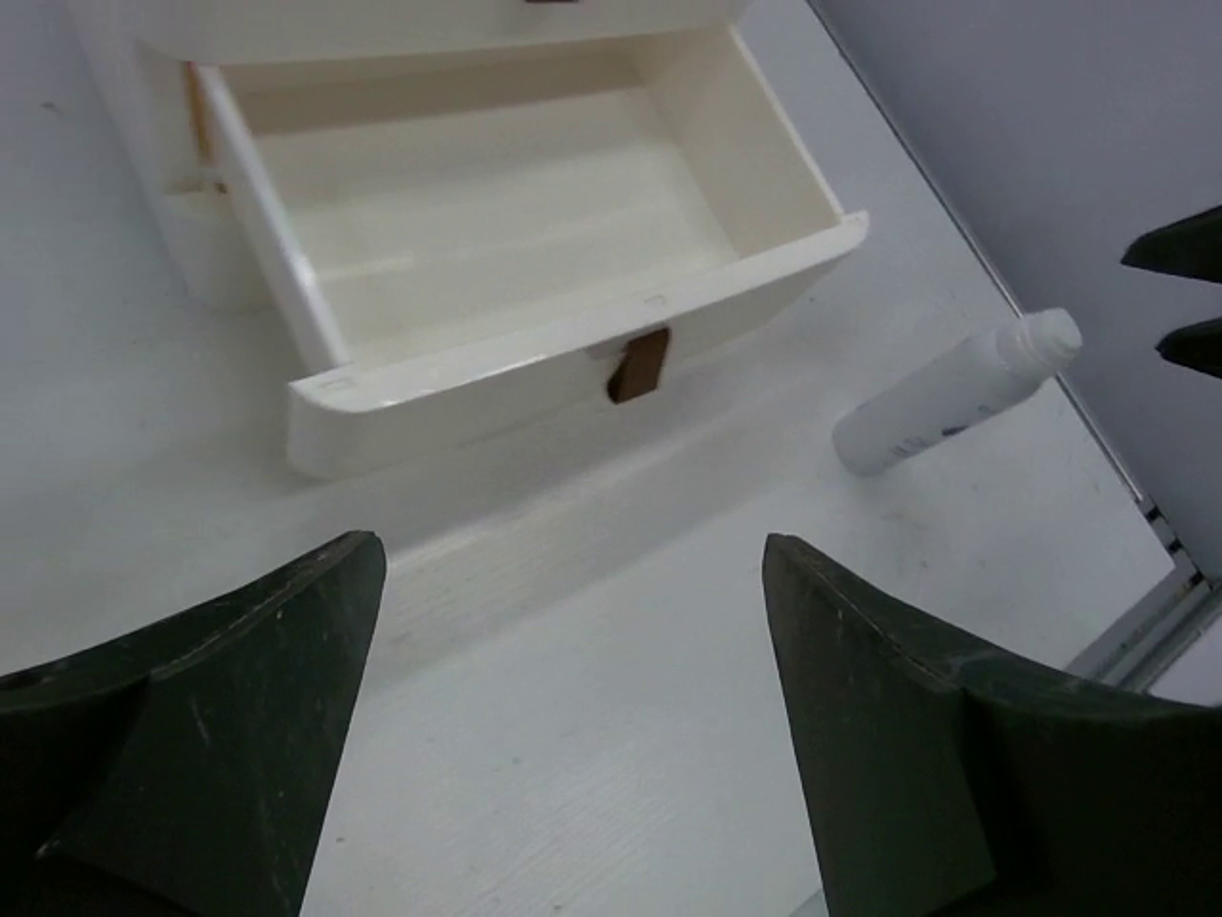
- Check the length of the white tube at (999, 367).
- I'd guess 154 mm.
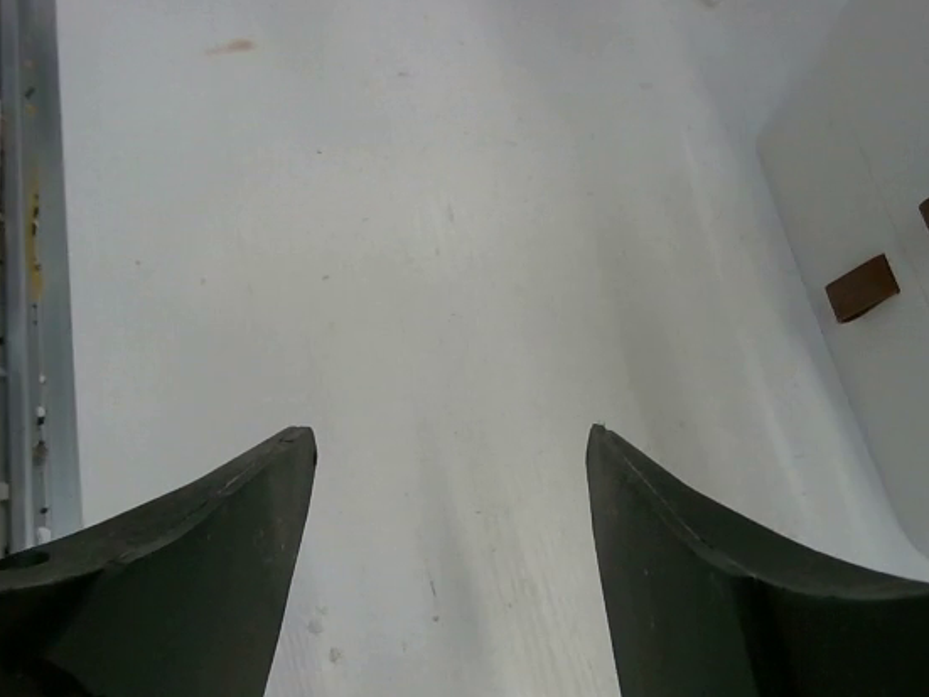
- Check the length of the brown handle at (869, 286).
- I'd guess 32 mm.
